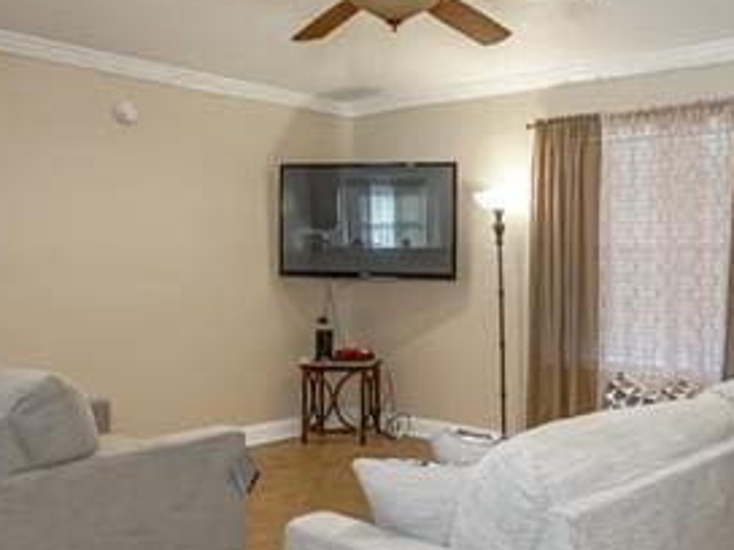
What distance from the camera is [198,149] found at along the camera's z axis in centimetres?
582

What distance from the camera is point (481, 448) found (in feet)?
7.23

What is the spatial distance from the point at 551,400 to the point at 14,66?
3.68m

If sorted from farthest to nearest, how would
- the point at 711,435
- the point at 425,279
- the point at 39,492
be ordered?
the point at 425,279 → the point at 39,492 → the point at 711,435

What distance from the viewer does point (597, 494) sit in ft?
5.64

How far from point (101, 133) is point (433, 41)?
2101 millimetres

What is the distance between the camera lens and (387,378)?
252 inches

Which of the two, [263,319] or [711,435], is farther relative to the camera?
[263,319]

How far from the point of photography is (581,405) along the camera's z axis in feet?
16.6

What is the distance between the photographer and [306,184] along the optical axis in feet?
19.8

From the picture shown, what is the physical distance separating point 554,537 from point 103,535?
2037 millimetres

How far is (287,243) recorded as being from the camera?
611 centimetres

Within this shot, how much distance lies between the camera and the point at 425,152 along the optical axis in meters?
6.09

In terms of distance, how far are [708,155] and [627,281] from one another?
0.91m

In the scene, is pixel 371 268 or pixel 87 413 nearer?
pixel 87 413

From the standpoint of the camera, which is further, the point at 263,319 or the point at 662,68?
the point at 263,319

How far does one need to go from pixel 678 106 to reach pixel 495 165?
1.46 metres

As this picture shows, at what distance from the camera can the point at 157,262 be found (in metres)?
5.66

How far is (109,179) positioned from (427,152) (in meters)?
2.10

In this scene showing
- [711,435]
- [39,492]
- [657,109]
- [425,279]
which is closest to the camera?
[711,435]

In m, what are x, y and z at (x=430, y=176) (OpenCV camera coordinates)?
(0.46, -0.68, 5.67)

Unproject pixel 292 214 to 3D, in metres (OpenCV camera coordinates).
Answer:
(-0.48, -0.44, 6.07)

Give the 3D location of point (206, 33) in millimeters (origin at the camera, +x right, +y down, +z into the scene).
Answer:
(-856, -1359, 4835)
